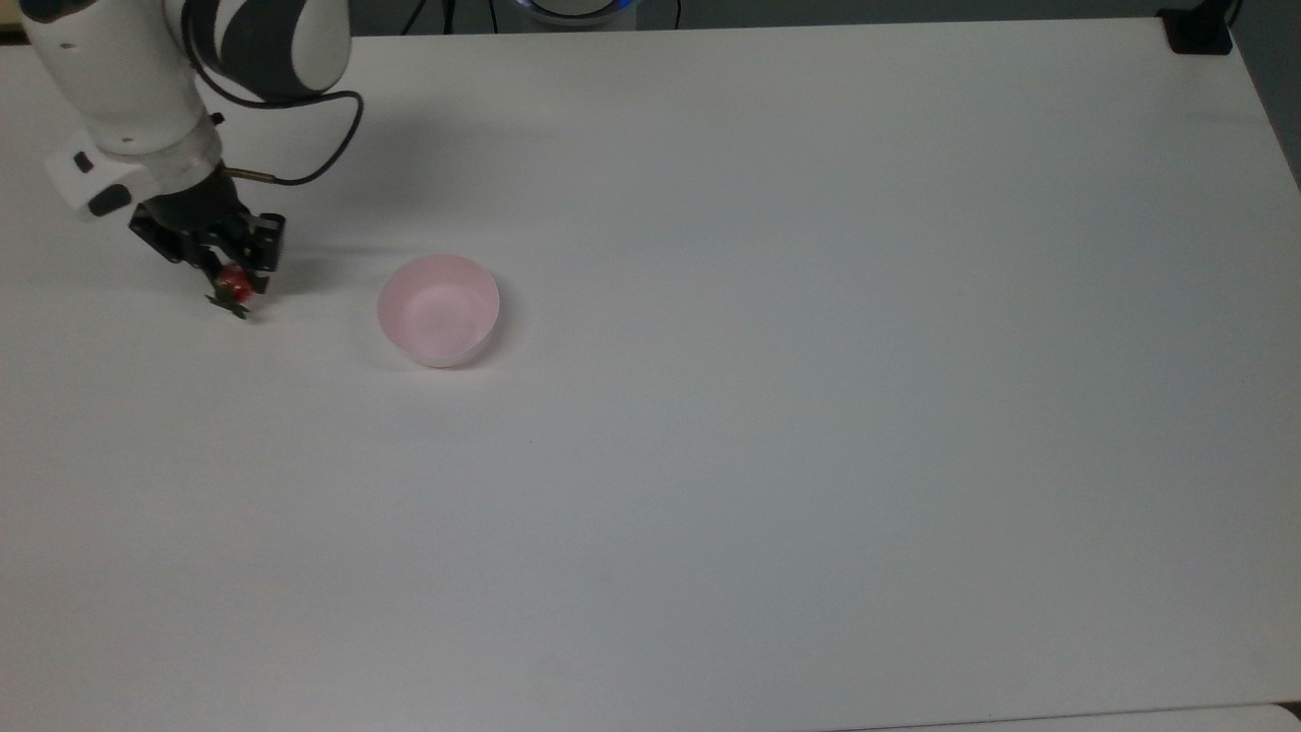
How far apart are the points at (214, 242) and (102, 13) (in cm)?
25.7
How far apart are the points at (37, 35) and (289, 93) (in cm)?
15.8
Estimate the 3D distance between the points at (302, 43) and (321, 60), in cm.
2.0
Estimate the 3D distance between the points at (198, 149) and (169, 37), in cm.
9.1
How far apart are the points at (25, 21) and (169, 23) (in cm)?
9.5
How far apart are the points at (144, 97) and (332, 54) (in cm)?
13.5
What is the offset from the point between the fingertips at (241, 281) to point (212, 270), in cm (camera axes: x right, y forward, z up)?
-1.9, -2.0, 0.8
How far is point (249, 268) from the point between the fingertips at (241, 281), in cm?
5.2
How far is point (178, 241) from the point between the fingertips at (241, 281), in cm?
6.9
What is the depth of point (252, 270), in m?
0.869
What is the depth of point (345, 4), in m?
0.684
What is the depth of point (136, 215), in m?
0.820
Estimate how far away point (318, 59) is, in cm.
67.0
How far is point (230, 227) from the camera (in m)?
0.814
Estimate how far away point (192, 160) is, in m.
0.720
